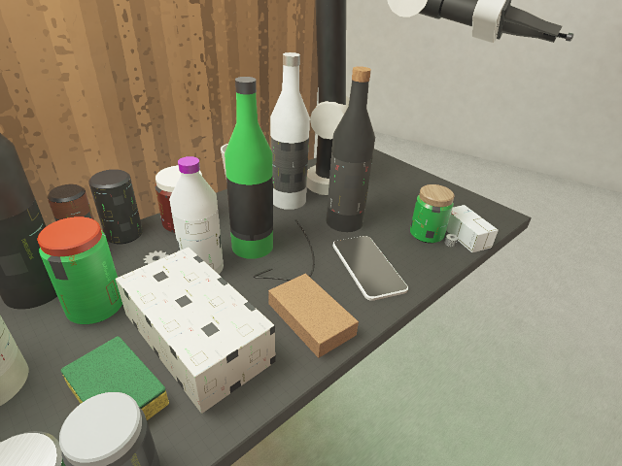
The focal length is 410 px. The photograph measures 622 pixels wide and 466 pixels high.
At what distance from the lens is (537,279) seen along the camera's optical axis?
1987 millimetres

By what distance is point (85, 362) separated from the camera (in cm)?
50.9

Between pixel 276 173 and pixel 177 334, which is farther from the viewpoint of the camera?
pixel 276 173

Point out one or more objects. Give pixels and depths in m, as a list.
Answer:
- bottle [196, 215]: 0.614 m
- jar [108, 434]: 0.366 m
- box [470, 229]: 0.775 m

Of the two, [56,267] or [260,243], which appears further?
[260,243]

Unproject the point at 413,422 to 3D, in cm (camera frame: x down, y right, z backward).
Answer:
(62.3, 33.6, -136.0)

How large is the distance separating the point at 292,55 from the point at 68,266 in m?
0.49

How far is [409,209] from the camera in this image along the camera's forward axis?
0.90 meters

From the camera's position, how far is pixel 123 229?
0.74 metres

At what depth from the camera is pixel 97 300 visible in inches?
22.77

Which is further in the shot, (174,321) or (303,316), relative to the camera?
(303,316)

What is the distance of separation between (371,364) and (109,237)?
109.9 cm

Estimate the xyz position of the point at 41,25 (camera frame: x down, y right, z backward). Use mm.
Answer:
(-369, -479, -736)

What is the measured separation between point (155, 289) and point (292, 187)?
0.38 metres

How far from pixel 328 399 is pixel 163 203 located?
0.97 m

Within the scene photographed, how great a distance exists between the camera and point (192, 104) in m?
1.00

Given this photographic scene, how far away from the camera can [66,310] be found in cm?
58.2

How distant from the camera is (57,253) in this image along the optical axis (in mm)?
522
